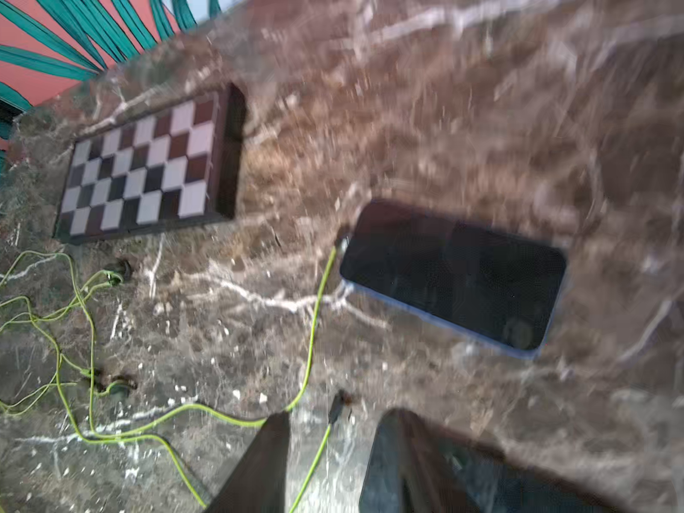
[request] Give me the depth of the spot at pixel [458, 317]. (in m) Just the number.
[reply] 0.195
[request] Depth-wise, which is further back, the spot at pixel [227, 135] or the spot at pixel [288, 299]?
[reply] spot at pixel [227, 135]
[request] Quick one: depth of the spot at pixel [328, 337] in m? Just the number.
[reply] 0.235
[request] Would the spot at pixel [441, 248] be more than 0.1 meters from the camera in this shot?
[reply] Yep
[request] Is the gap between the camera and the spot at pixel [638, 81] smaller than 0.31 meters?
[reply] Yep
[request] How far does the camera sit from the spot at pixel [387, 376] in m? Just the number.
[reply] 0.210
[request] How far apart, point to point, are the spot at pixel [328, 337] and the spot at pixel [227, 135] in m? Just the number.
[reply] 0.223
